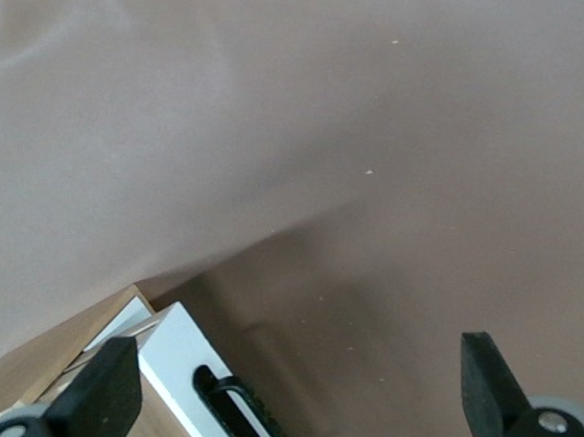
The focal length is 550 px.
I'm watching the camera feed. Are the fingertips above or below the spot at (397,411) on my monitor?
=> Above
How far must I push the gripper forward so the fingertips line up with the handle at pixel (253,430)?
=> 30.4 centimeters
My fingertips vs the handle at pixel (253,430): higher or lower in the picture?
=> Higher
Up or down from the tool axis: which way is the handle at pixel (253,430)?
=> Down
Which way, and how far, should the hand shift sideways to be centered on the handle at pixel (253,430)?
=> Left 6.2 centimeters
